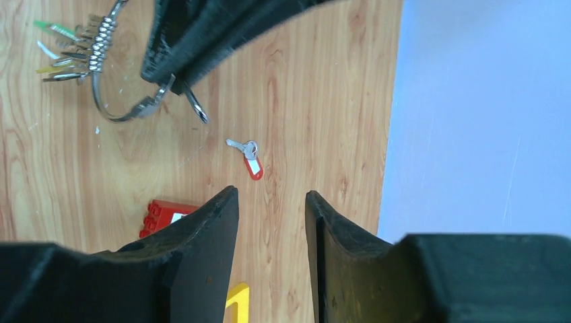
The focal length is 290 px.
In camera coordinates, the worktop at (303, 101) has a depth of 46.6 cm.
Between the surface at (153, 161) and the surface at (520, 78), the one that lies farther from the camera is the surface at (520, 78).
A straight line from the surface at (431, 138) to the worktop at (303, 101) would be 31.1 cm long.
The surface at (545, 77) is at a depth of 46.5 cm.
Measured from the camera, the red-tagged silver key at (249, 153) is 41.0 cm away.
